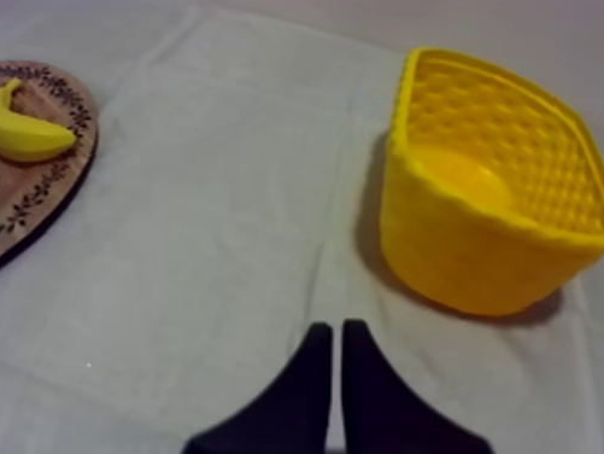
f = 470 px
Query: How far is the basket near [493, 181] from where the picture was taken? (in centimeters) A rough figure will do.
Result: Approximately 42 cm.
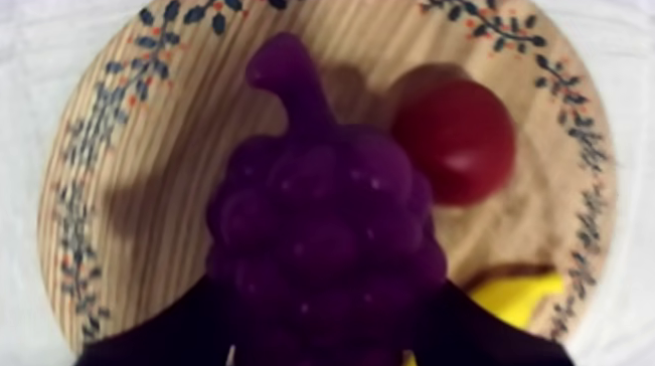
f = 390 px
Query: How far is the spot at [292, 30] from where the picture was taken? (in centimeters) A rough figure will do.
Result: Approximately 14 cm.
